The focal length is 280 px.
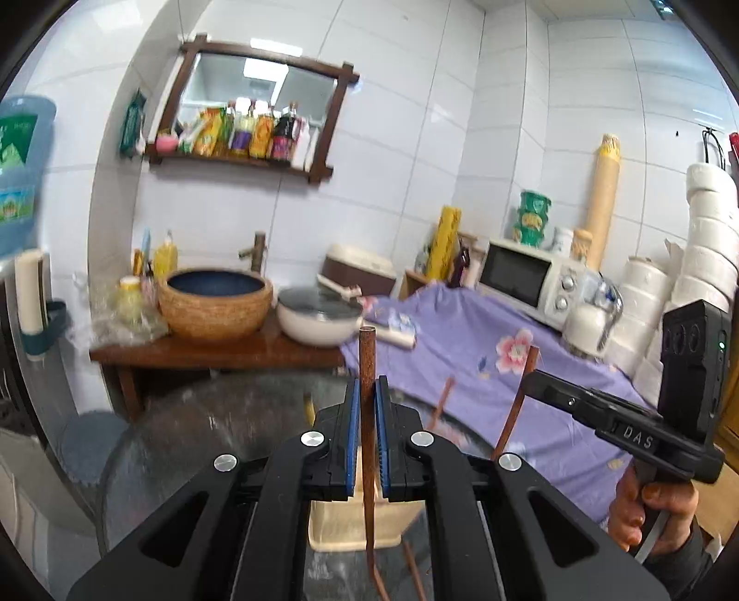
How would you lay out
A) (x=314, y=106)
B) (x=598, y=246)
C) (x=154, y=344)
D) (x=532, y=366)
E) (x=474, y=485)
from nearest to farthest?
1. (x=474, y=485)
2. (x=532, y=366)
3. (x=154, y=344)
4. (x=598, y=246)
5. (x=314, y=106)

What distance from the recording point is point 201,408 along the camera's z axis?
0.48 meters

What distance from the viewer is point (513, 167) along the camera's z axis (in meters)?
1.05

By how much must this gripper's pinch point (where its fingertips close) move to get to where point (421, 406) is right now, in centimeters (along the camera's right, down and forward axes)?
(13.5, 20.6, 55.4)

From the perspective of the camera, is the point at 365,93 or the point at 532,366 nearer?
the point at 532,366

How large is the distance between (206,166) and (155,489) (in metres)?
1.03

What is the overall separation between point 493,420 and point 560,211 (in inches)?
40.96

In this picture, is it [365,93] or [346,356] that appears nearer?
[346,356]

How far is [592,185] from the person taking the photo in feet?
2.97

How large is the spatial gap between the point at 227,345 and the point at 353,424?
0.76m

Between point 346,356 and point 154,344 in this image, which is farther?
point 346,356

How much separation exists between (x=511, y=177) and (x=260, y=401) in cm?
129.2

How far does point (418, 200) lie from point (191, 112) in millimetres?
1115

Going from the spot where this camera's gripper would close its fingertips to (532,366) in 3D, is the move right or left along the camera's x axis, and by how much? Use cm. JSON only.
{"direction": "right", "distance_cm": 11.4}

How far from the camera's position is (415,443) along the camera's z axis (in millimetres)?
74

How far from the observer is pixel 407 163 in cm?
121.0

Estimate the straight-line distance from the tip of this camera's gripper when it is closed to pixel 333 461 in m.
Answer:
0.06

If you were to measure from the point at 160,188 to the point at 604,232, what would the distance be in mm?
1747

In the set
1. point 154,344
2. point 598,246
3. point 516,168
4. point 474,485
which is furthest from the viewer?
point 516,168

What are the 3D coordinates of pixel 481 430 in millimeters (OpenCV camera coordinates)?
(318, 338, 708)

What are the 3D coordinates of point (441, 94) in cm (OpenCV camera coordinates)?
(37.7, -112.8, 112.6)

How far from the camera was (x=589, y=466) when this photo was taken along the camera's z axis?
0.50 meters

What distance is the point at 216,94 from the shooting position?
0.73 metres

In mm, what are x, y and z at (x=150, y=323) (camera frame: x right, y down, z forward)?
(-613, 34, 624)

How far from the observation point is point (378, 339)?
90.0 centimetres

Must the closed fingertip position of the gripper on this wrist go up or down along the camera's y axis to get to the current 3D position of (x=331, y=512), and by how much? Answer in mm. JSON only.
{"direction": "down", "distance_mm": 179}

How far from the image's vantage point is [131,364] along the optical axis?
55.2cm
